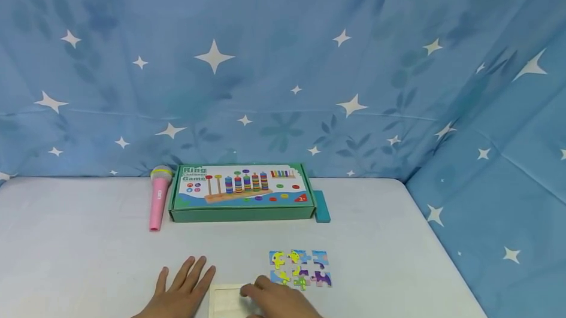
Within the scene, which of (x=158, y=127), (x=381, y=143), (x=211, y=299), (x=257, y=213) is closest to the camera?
(x=211, y=299)

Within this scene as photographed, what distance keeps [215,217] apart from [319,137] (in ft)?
1.009

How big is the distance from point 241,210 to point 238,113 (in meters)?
0.232

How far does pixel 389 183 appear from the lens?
0.780 metres

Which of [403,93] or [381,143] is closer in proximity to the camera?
[403,93]

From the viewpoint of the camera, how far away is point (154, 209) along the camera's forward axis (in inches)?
23.22

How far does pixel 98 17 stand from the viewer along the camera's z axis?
0.385m

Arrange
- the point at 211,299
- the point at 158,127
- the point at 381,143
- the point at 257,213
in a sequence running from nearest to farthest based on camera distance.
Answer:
the point at 211,299 < the point at 158,127 < the point at 257,213 < the point at 381,143

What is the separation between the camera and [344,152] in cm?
71.0

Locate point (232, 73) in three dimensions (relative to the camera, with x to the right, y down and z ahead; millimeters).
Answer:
(-90, -169, 487)

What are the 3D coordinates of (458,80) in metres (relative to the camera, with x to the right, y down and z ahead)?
(0.316, -0.161, 0.554)

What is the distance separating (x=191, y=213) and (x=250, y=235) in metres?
0.139

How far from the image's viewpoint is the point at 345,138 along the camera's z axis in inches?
26.57

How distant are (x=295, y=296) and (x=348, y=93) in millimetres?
411

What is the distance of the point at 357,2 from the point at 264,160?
0.410 meters

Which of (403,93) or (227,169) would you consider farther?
(227,169)

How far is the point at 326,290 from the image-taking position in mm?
543

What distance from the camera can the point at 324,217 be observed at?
66.0cm

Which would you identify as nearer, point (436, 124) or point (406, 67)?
point (406, 67)

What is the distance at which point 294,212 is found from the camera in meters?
0.634

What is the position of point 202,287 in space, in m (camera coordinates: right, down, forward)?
(-0.145, 0.257, 0.501)

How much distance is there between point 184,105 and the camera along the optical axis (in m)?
0.532

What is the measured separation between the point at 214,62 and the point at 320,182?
0.443 meters
